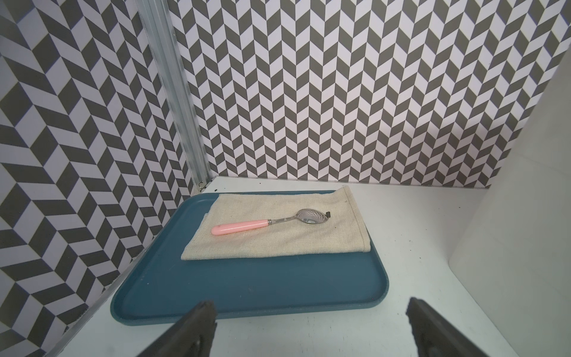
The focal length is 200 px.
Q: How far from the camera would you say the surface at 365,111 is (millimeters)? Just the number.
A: 434
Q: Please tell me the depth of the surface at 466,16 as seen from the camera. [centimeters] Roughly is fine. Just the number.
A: 35
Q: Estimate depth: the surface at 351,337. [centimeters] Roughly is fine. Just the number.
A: 20
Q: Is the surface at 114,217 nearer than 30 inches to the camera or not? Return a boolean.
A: True
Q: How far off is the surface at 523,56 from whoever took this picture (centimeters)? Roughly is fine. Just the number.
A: 37
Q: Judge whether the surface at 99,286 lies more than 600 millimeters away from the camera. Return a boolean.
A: False
